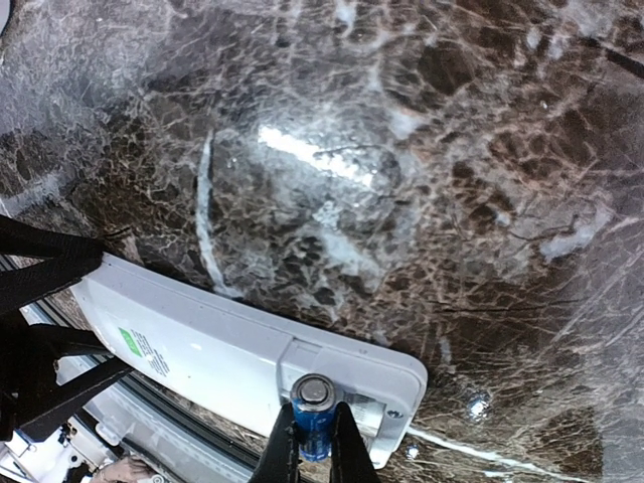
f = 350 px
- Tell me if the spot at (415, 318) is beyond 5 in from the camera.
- No.
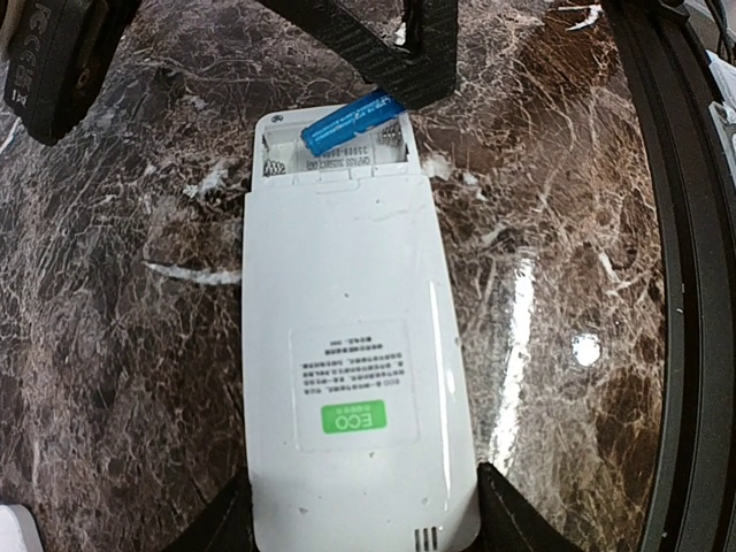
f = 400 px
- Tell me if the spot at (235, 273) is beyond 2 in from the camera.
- Yes.
